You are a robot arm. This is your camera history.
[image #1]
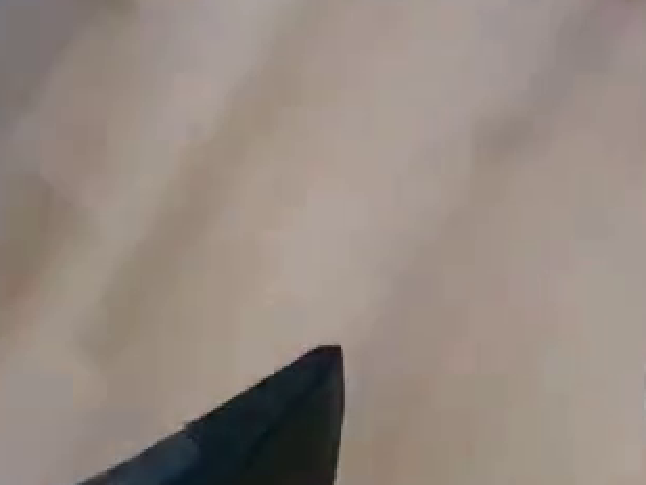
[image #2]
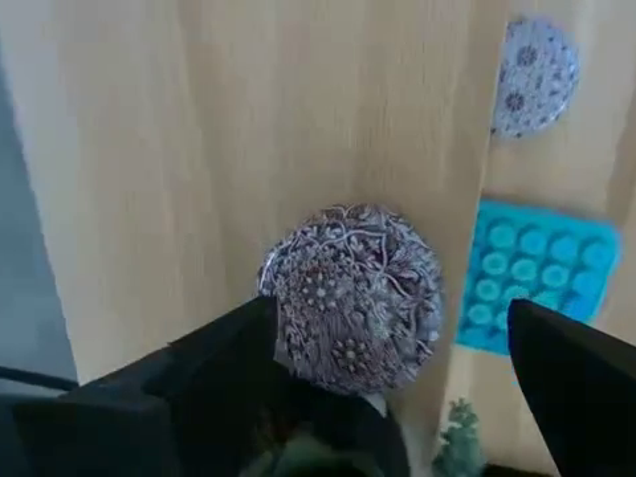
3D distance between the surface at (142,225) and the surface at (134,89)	5.5 cm.
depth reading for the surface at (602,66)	23.1 cm.
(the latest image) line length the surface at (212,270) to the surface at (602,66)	24.0 cm.
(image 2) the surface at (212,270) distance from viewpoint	18.4 cm.
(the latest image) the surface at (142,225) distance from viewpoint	18.7 cm.
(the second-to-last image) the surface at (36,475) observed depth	30.3 cm.
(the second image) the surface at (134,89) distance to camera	16.4 cm.
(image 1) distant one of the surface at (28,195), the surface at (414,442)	The surface at (28,195).
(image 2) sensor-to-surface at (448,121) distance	13.4 cm.
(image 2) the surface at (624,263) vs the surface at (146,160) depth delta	9.2 cm.
